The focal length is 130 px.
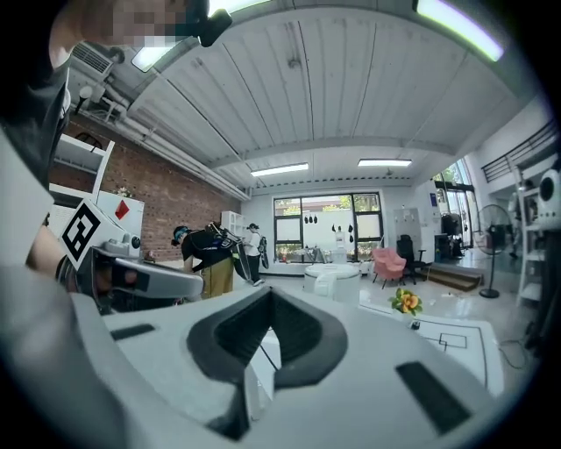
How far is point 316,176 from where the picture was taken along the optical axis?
349.1 cm

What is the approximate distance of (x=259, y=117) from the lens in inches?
64.77

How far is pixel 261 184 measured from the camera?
4.079 meters

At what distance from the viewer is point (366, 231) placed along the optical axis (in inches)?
139.90

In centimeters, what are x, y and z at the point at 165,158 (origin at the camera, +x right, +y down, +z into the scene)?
(-188.0, -114.6, 175.9)

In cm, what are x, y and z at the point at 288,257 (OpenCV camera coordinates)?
(47.2, 106.5, 419.7)

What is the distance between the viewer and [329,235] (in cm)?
389.0

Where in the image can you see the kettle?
(331, 279)

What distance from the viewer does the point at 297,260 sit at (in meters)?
4.100

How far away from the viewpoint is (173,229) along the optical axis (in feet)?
6.817

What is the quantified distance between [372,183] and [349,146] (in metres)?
2.133

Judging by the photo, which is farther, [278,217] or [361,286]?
[278,217]

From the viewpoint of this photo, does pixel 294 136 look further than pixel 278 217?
No

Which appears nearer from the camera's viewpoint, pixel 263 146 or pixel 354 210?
pixel 263 146

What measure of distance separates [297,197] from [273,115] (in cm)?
285.4

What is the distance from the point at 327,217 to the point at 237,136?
3285mm

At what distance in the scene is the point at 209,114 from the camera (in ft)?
4.828

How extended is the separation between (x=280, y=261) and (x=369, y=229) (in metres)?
3.009
